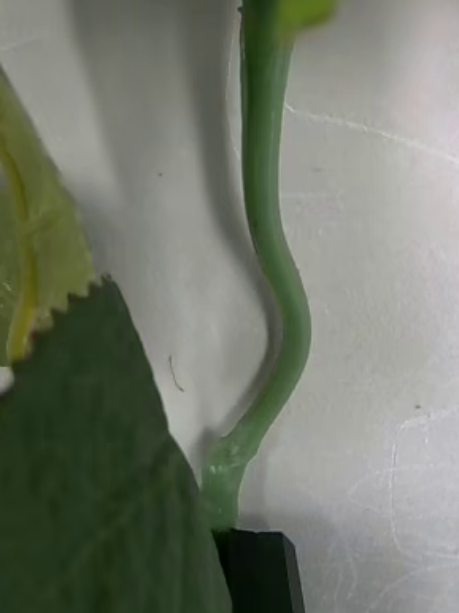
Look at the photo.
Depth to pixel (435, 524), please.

The camera is 10.9 cm from pixel (435, 524).

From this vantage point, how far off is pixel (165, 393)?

That's 10.1 cm.

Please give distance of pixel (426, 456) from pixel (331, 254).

Approximately 3.8 cm.

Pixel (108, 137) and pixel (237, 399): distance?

About 4.6 cm.

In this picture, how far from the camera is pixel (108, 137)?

It's roughly 8.8 cm from the lens.

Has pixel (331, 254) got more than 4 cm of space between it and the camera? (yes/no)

yes

